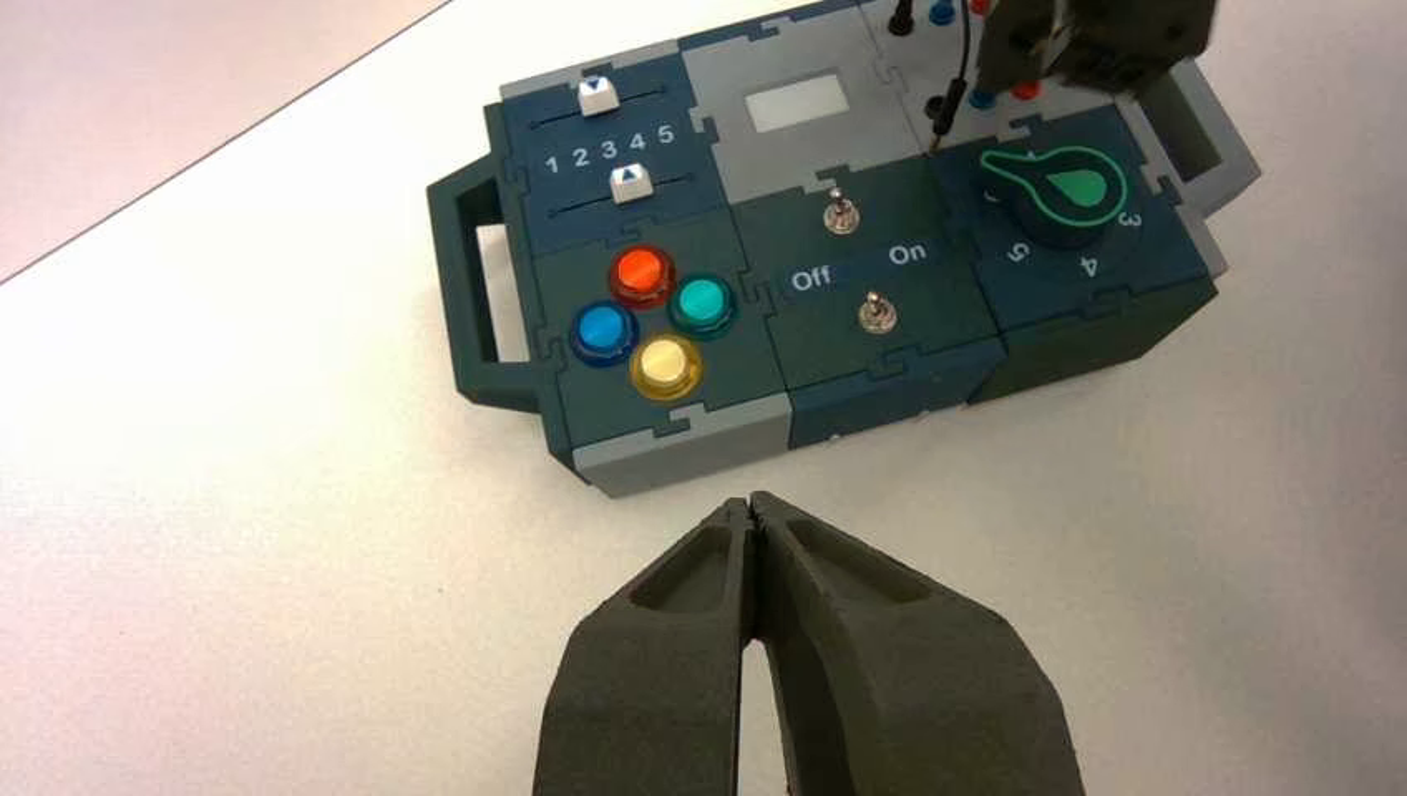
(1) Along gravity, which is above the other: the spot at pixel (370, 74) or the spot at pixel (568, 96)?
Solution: the spot at pixel (568, 96)
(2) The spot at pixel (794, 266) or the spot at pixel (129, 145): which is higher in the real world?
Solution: the spot at pixel (794, 266)
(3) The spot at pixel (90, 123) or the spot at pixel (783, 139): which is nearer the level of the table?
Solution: the spot at pixel (90, 123)
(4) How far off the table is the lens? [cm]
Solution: ~39 centimeters
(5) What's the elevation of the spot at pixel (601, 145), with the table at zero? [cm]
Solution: ~8 centimeters
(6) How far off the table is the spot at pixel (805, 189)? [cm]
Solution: ~8 centimeters
